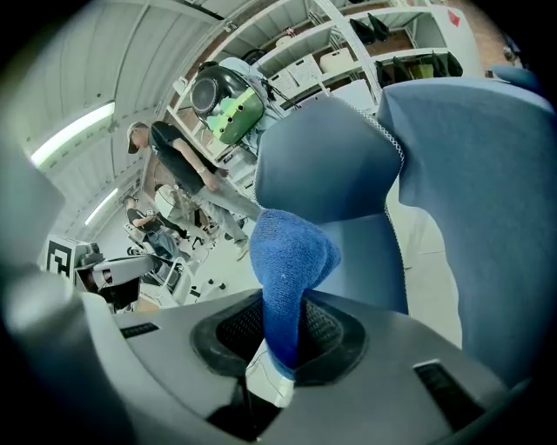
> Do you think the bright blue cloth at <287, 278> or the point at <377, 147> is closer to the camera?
The bright blue cloth at <287, 278>.
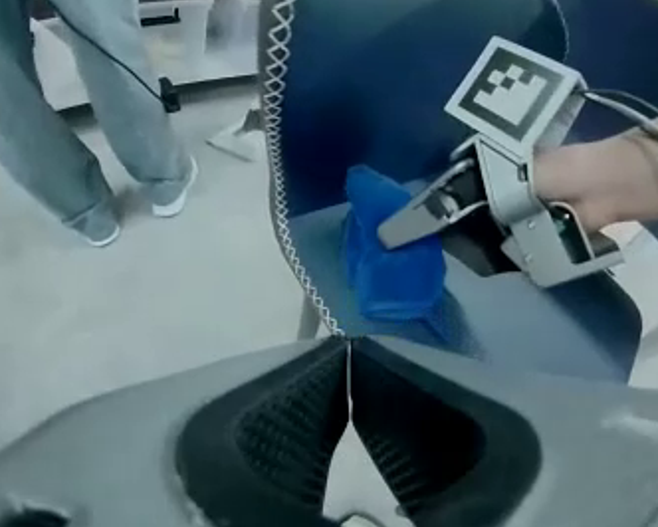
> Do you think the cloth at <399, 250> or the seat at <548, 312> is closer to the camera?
The cloth.
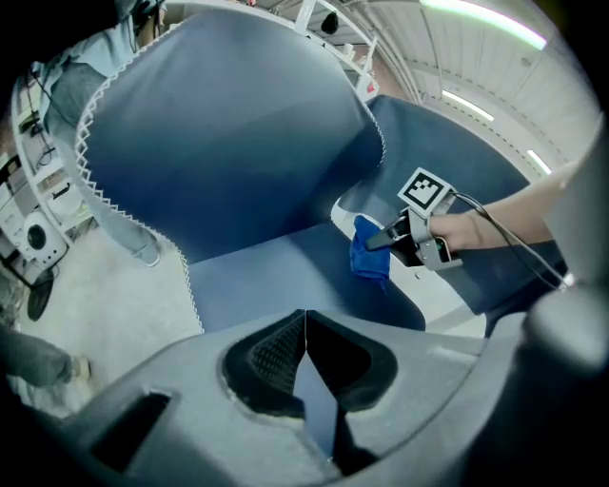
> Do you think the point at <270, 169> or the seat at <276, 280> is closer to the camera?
The point at <270, 169>.
